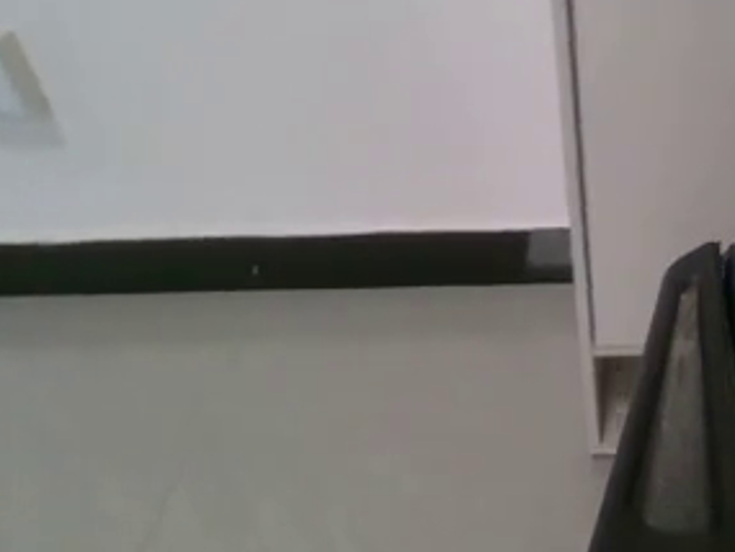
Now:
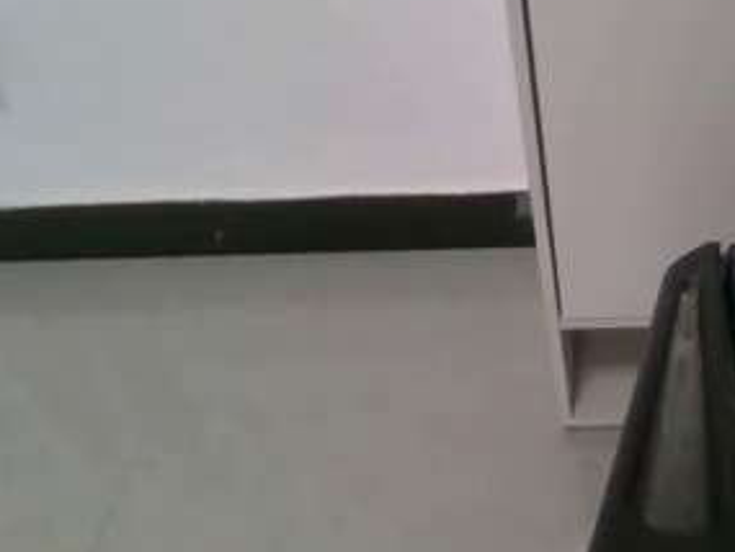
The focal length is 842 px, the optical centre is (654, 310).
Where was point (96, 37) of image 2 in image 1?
[152, 79]
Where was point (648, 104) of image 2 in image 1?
[686, 138]
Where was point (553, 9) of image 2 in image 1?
[600, 48]
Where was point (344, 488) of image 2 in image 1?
[379, 513]
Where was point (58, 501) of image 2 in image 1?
[99, 524]
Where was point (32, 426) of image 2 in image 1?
[74, 452]
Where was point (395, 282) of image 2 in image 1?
[427, 316]
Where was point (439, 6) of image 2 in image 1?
[478, 51]
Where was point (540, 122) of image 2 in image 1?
[583, 155]
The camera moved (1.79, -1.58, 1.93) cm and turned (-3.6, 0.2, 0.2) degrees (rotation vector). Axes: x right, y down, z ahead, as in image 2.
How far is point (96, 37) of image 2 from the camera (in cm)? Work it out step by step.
Match in image 1: (152, 79)
Lens distortion: too large to triangulate
Estimated depth ≈ 58.8 cm
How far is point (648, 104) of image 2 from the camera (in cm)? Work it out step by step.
Match in image 1: (686, 138)
Lens distortion: small
Without the rotation = (686, 138) rotated by (3.6, -0.2, -0.2) degrees = (683, 82)
Disparity in x = 683 - 648 = 35 px
Pixels from centre = 683 - 654 = 29 px
Depth = (focal length * move right - pixels from centre * move ahead) / disparity = (842 * 1.79 - 29 * 1.93) / 35 = (1507.18 - 55.97) / 35 = 1451.21 / 35 = 41.5 cm
